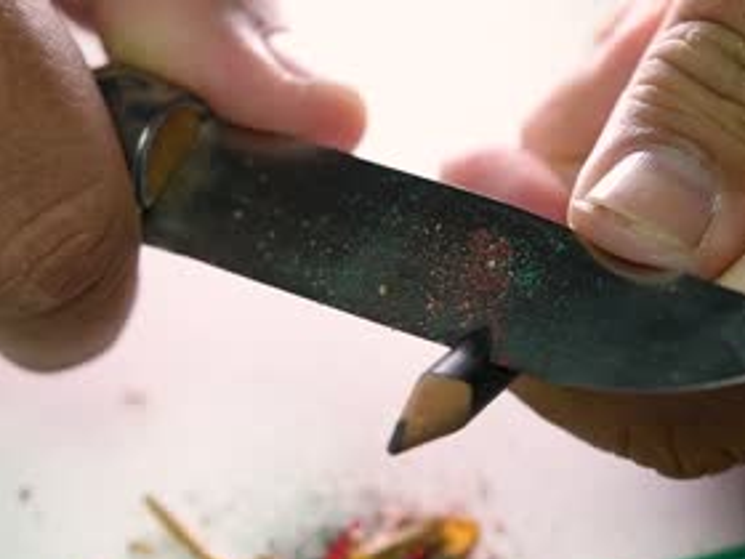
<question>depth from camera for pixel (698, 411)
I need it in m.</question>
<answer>0.312 meters</answer>
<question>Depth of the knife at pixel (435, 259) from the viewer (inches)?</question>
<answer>12.0 inches</answer>
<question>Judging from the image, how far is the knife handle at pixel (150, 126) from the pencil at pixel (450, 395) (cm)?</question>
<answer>6.3 centimeters</answer>
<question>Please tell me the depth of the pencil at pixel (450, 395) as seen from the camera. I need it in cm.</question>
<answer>29.2 centimeters</answer>
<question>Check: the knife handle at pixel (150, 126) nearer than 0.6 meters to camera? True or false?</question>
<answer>True</answer>
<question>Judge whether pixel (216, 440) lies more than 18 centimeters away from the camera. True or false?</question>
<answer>True</answer>
